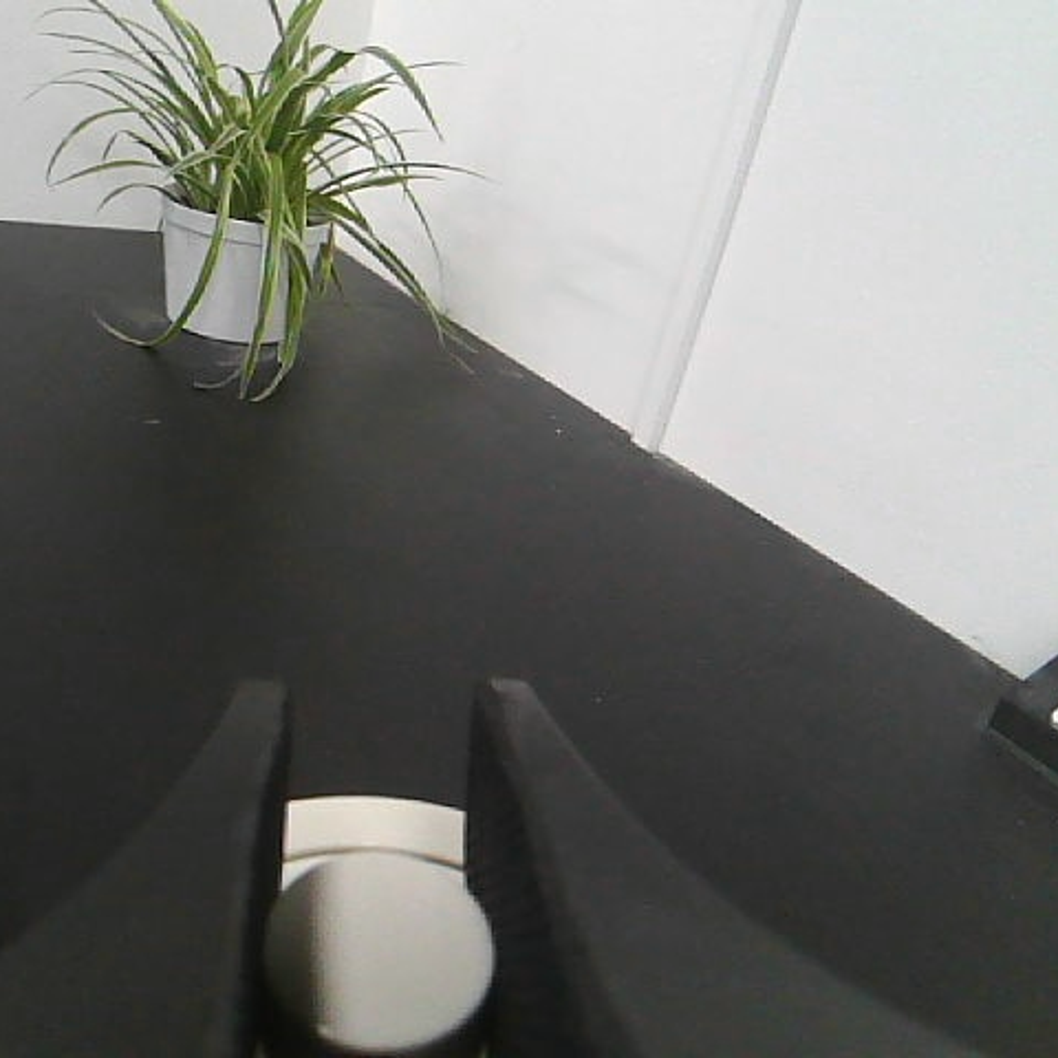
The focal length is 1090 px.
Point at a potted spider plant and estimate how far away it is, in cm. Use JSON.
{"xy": [258, 155], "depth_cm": 101.5}
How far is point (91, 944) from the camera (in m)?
0.074
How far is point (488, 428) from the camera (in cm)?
102.9
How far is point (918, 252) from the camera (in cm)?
82.0
